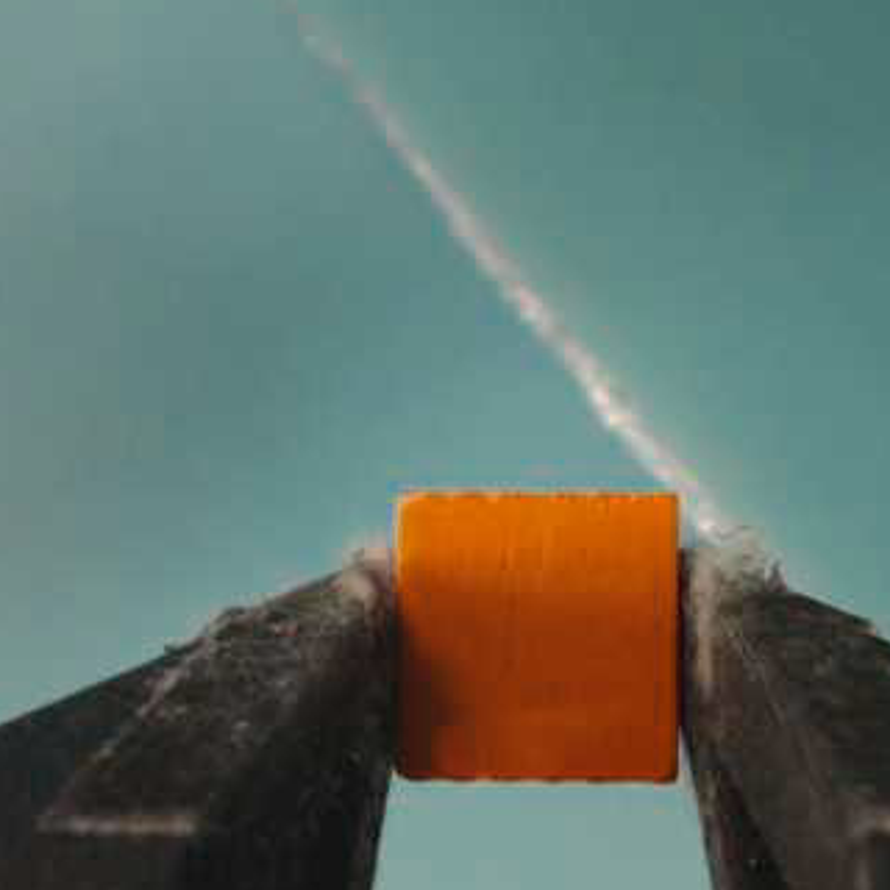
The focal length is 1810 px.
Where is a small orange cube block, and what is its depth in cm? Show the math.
Position in the image: (538, 599)
Opposite edges: (536, 493), (536, 780)
Span in the image = 780 - 493 = 287 px
Physical span ~ 2.4 cm
Distance from the camera = focal length * physical span / span in the image = 1810 * 2.4 / 287 = 15.1 cm
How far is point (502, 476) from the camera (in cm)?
33.9
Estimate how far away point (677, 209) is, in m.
0.328
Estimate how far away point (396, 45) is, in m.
0.350
